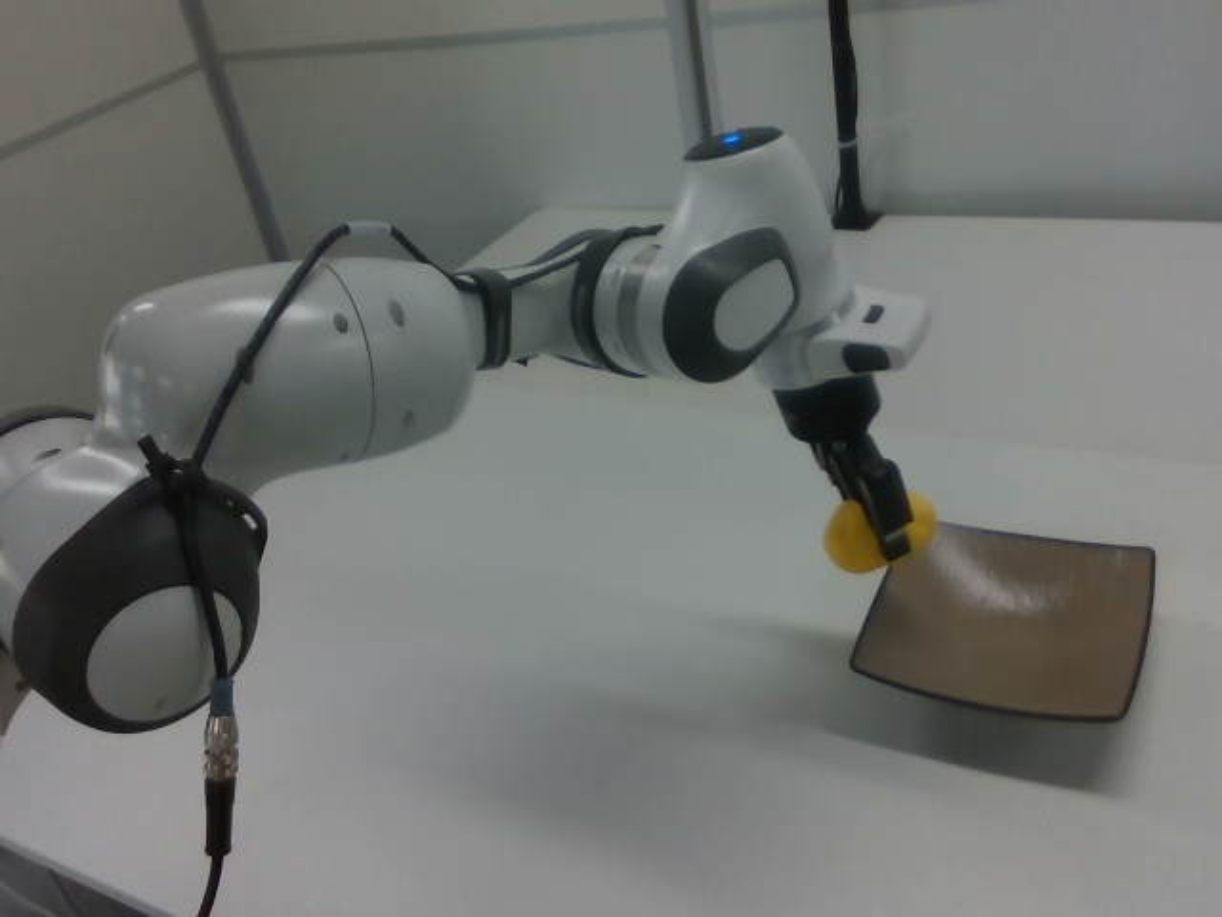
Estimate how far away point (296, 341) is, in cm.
56.1
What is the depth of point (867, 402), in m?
0.85
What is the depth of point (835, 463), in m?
0.88
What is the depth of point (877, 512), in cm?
85.6
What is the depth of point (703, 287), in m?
0.72
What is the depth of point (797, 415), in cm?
85.5
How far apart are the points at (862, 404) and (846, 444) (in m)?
0.03
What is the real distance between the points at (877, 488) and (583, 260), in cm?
26.9
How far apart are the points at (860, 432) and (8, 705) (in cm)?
57.6
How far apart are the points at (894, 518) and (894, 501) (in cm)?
2.1
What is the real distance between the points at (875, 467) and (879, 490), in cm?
1.7
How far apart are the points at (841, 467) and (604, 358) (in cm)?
21.3
